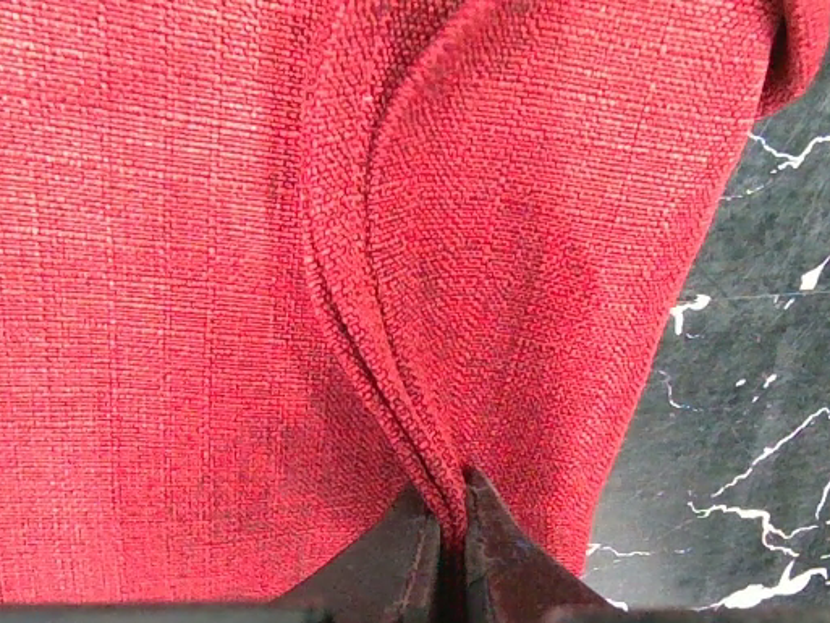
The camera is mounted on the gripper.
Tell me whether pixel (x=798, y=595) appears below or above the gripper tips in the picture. Below
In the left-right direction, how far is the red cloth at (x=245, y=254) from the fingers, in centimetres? Left 3.3 centimetres
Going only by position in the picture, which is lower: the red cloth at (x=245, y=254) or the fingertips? The fingertips
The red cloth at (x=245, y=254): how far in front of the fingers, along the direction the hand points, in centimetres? About 0.8 centimetres
